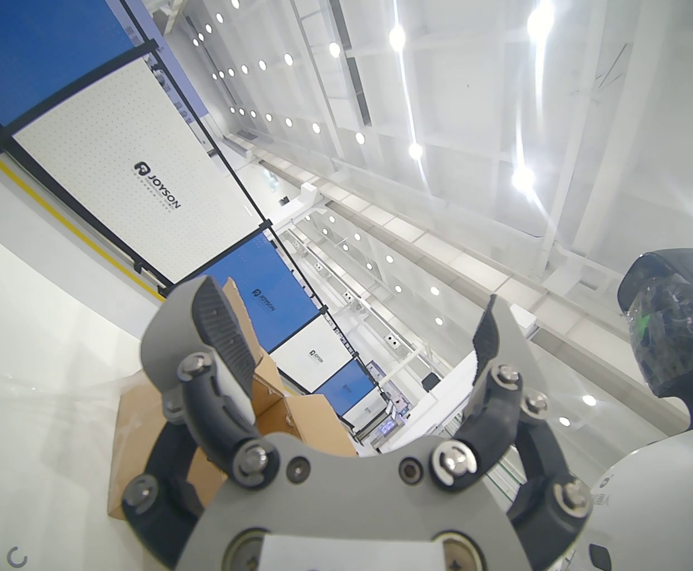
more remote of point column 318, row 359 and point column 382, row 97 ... Point column 382, row 97
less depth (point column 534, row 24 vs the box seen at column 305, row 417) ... The box seen at column 305, row 417
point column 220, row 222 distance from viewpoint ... 2.40 m
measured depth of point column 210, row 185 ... 2.21 m
